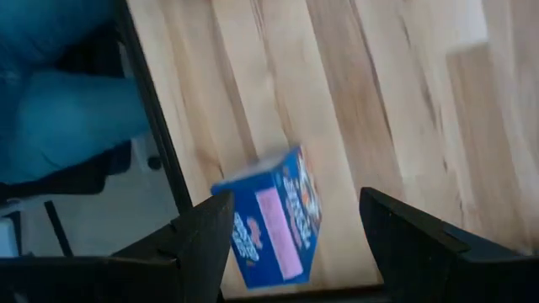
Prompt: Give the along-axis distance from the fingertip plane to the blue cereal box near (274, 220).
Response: 41 millimeters

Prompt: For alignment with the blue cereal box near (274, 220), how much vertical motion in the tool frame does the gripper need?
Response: 39 millimeters down

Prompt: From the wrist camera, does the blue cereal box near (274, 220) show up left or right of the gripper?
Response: Left

